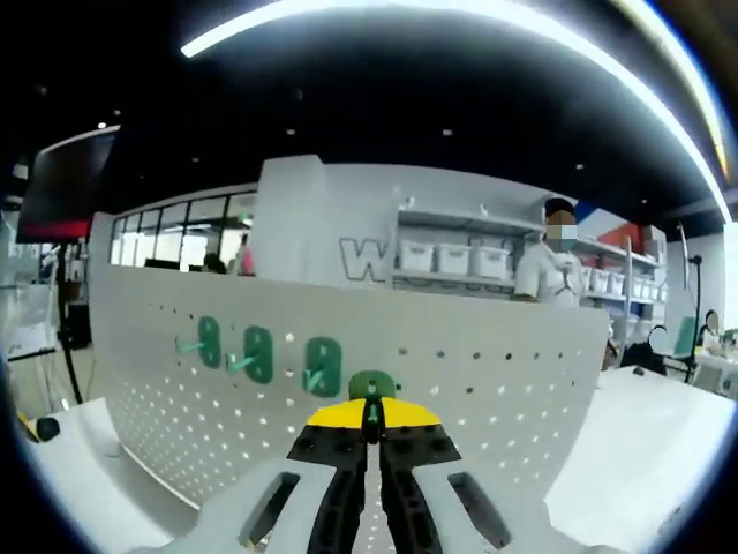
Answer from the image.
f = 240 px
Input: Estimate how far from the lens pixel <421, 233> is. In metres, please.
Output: 2.550m
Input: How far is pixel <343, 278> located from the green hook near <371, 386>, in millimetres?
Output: 2567mm
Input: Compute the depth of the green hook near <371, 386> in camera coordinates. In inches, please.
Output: 4.9in
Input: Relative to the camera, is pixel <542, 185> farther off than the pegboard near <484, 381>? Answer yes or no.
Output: Yes
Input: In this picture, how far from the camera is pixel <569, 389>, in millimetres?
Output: 143mm
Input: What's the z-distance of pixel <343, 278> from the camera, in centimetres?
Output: 266.7cm
